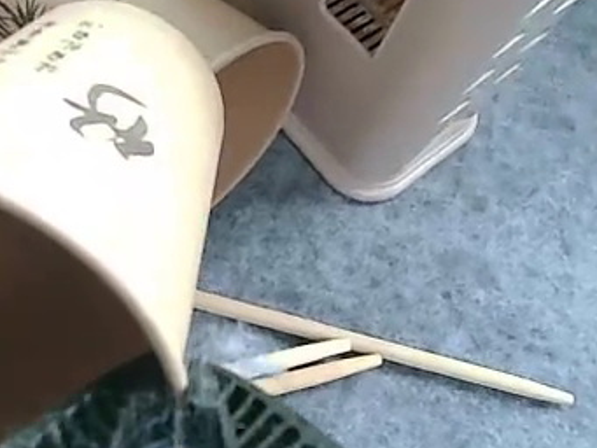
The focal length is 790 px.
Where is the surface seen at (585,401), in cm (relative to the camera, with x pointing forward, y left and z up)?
(26.5, -9.2, -5.8)

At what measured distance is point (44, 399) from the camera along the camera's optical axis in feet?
0.47

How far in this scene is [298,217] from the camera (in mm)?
266

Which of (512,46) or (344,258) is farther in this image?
(344,258)

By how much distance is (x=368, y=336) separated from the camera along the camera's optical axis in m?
0.25

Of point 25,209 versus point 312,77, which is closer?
point 25,209

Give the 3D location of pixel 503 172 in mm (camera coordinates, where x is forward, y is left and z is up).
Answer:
(300, -75, 19)

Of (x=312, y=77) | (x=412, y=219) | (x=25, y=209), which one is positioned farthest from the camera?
(x=412, y=219)

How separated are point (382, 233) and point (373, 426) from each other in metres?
0.07

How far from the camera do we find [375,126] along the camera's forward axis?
9.71 inches

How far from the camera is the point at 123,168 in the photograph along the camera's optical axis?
0.377 feet

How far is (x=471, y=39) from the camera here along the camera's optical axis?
8.13 inches

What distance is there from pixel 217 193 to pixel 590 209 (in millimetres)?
142

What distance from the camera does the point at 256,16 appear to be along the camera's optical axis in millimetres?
260

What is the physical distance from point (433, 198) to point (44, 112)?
0.19 metres

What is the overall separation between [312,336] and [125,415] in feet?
0.46

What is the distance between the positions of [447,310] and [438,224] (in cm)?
3.2

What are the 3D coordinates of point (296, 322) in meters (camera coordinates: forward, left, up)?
(0.244, 0.001, -0.031)

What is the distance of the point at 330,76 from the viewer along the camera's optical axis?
0.812 ft

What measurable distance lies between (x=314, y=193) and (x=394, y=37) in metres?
0.07

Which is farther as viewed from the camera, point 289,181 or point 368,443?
point 289,181

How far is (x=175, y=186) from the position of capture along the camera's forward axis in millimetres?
127

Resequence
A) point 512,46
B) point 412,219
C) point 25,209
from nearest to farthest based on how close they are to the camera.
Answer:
1. point 25,209
2. point 512,46
3. point 412,219
